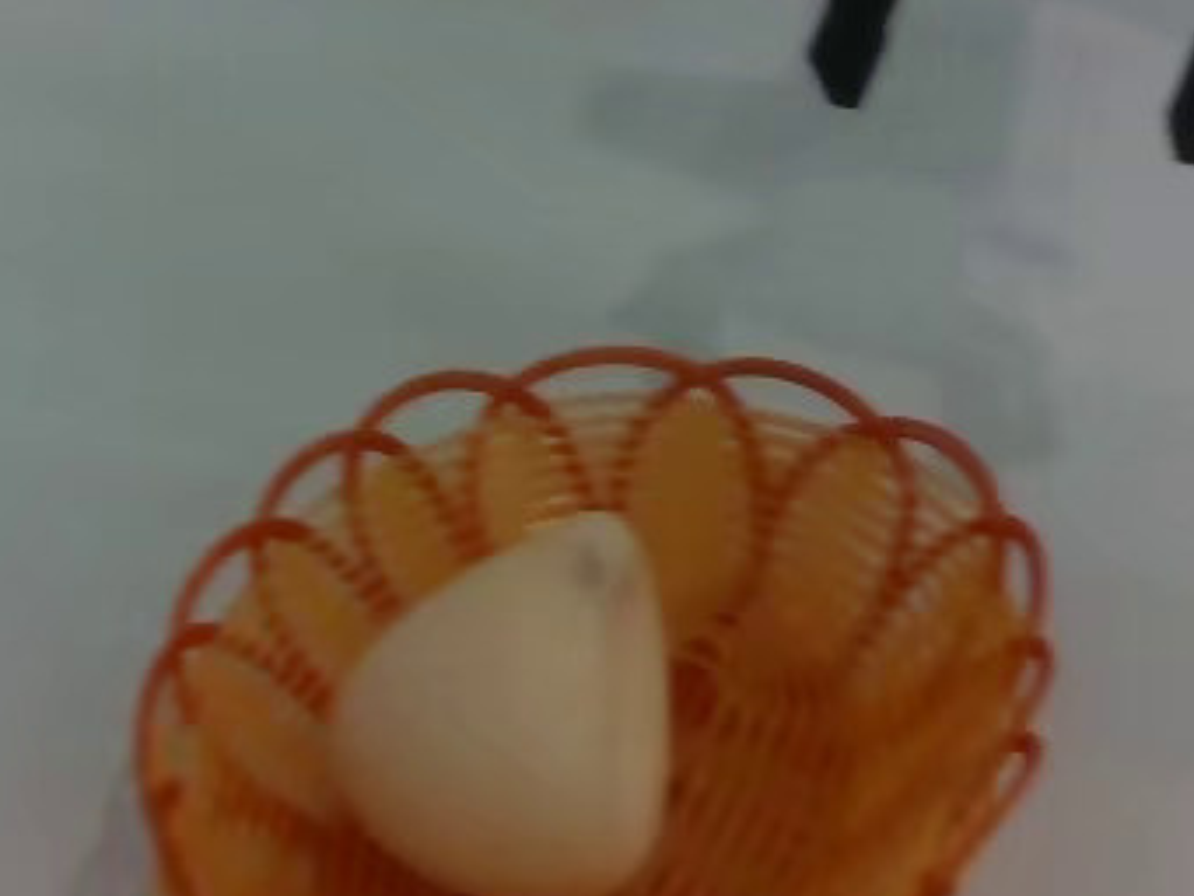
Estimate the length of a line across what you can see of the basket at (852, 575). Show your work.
Real span ~ 14.6 cm
Edge pixels: (148, 814), (1047, 652)
Span in pixels = sqrt((1047 - 148)**2 + (814 - 652)**2) = 913 px
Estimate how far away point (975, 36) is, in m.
0.633
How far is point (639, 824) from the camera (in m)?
0.336
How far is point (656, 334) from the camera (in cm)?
50.2
